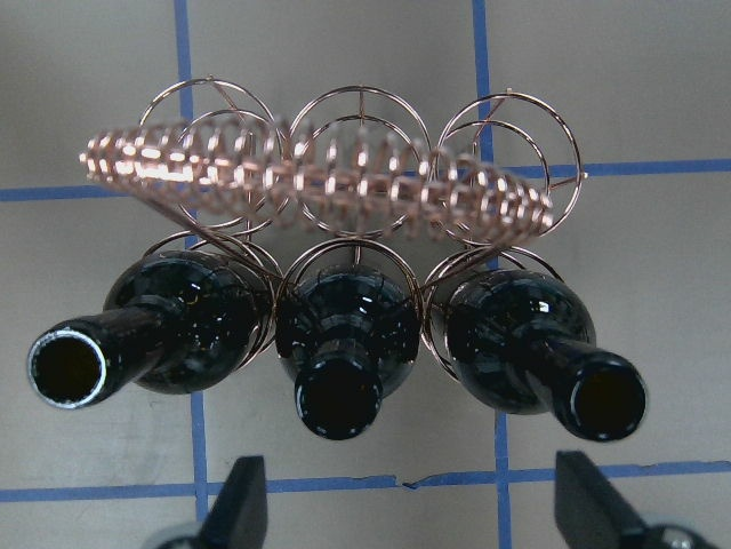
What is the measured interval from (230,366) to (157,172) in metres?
0.17

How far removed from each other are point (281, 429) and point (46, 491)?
19.4 cm

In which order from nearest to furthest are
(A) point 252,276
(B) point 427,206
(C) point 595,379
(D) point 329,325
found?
(B) point 427,206 < (C) point 595,379 < (D) point 329,325 < (A) point 252,276

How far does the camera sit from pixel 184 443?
0.42m

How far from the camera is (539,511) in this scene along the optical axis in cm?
41.7

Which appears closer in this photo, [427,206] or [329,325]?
[427,206]

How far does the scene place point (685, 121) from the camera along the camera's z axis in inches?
16.43

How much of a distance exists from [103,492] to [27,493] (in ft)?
0.20

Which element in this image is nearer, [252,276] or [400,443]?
[252,276]

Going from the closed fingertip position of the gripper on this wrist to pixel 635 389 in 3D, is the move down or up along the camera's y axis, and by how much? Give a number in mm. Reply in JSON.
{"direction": "up", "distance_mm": 23}

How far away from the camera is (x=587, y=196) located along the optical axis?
418 mm

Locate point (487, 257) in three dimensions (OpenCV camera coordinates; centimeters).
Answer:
(7.9, -0.9, 36.4)

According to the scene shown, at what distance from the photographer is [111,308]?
25.0cm

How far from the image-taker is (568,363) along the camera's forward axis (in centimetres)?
17.2

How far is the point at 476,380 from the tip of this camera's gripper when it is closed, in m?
0.11

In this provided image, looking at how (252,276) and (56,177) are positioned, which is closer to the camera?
(252,276)

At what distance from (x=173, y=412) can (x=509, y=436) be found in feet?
0.88

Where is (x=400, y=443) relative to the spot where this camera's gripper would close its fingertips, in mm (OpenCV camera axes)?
(11, 76, 257)

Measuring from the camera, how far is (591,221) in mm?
417

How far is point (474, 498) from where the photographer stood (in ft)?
1.37

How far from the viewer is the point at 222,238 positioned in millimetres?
409

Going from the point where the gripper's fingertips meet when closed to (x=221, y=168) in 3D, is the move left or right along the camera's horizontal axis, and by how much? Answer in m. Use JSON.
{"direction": "left", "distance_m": 0.038}

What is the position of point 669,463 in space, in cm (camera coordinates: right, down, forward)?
(23.6, 15.3, 41.7)

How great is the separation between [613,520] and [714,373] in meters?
0.38

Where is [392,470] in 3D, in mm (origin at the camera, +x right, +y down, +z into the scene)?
(16, 157, 417)

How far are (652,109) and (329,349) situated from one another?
37.4 centimetres

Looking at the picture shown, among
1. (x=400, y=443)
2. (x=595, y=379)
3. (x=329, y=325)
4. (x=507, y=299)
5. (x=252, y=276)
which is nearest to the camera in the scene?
(x=595, y=379)
